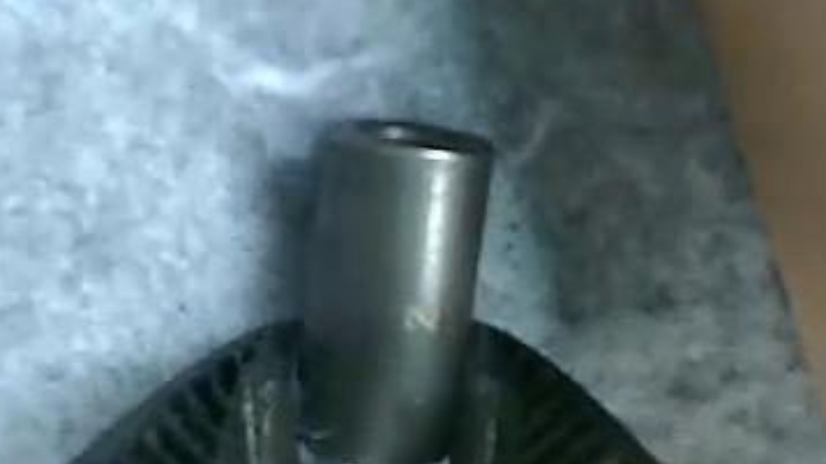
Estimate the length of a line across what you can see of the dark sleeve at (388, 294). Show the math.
Real size ≈ 1.8 cm
Edge pixels: (300, 283), (471, 306)
Apparent size = sqrt((471 - 300)^2 + (306 - 283)^2) = 173 px
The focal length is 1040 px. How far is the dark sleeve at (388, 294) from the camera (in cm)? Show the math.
Distance = focal length * real size / apparent size = 1040 * 1.8 / 173 = 10.8 cm
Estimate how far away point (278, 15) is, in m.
0.112
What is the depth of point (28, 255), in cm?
11.5
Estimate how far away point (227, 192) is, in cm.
11.5
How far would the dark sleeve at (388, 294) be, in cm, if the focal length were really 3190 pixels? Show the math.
Distance = focal length * real size / apparent size = 3190 * 1.8 / 173 = 33.2 cm
